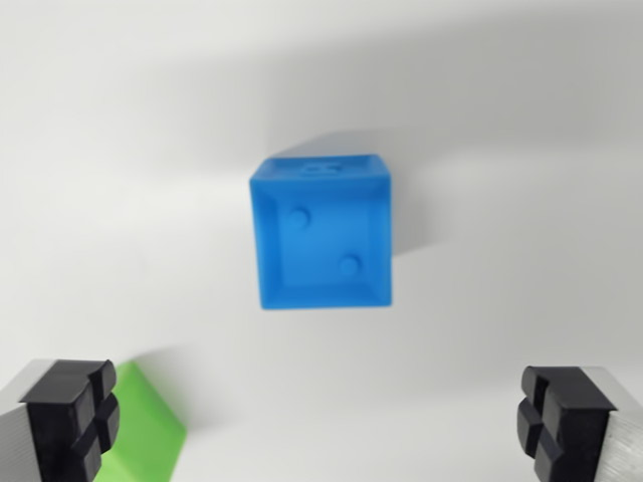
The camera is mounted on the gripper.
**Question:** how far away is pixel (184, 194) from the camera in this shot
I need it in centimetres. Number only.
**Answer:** 24.4

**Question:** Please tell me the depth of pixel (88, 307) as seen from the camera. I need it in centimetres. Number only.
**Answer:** 26.1

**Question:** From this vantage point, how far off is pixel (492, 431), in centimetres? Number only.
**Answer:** 28.0

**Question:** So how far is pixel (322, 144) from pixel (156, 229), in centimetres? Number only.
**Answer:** 9.1

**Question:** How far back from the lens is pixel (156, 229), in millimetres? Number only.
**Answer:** 249

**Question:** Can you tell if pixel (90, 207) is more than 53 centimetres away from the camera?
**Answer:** No

